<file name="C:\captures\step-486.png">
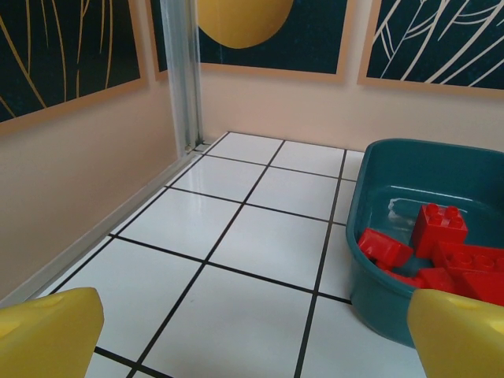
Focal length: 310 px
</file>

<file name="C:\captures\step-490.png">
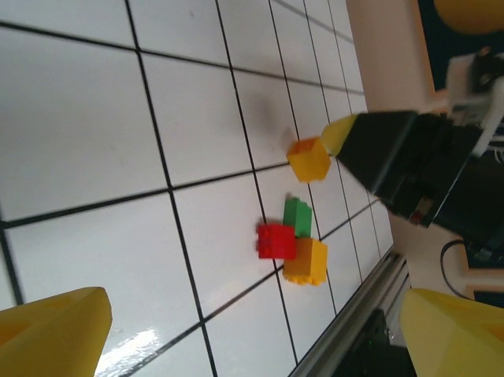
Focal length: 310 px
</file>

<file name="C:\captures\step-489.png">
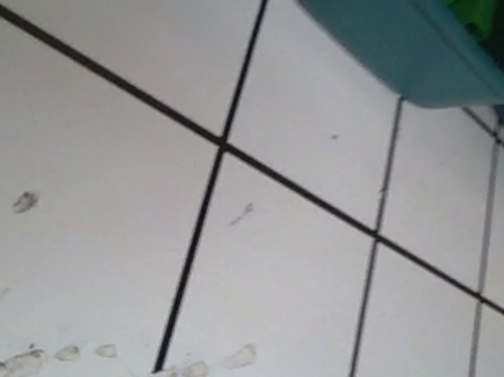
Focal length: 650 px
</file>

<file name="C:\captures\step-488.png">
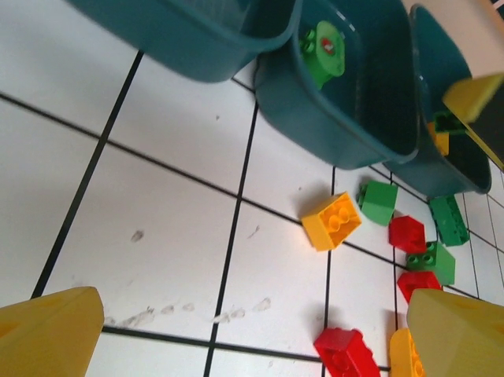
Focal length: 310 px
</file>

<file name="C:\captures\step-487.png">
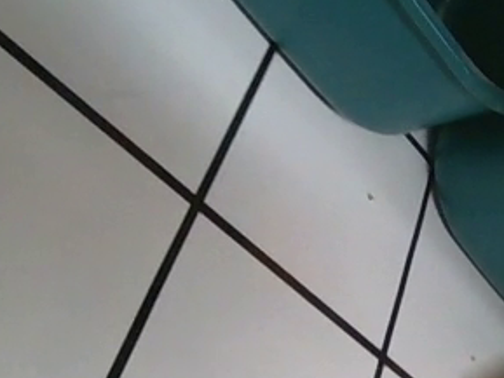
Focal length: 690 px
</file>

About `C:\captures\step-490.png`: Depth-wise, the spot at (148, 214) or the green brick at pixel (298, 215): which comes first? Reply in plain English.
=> The spot at (148, 214), by the look of it.
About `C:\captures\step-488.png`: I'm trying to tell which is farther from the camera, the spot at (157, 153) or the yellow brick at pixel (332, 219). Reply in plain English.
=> The yellow brick at pixel (332, 219) is the more distant one.
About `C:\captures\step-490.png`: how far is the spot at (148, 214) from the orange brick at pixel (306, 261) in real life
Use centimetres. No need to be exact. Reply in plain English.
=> The distance is about 16 centimeters.
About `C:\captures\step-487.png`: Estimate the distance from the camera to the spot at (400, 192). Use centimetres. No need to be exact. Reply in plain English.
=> The spot at (400, 192) sits about 29 centimeters away.
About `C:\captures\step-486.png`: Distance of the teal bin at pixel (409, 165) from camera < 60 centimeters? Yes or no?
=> yes
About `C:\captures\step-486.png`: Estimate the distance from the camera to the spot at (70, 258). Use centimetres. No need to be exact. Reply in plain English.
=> Somewhere near 33 centimeters.
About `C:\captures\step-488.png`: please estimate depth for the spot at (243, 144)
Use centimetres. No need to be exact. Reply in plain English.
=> Approximately 25 centimeters.
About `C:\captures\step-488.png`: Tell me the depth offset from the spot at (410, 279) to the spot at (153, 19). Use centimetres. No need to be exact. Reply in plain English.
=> Just about -14 centimeters.
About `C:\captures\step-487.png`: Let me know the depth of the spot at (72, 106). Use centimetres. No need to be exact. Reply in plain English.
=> It's roughly 20 centimeters from the lens.
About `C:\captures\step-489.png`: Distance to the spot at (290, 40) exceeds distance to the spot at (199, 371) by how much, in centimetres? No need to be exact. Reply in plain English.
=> The spot at (290, 40) is 4 centimeters farther back.
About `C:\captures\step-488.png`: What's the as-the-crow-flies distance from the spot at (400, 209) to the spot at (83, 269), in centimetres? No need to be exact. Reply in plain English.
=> About 33 centimeters apart.
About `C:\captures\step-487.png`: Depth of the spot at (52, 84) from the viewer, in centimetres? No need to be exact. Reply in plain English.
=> Maybe 20 centimeters.
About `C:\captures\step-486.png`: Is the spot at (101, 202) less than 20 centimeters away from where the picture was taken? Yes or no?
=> no
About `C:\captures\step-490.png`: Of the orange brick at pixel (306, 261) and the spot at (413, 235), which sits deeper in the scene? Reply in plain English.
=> The spot at (413, 235) is deeper.
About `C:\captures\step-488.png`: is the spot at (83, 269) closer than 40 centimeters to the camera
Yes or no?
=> yes
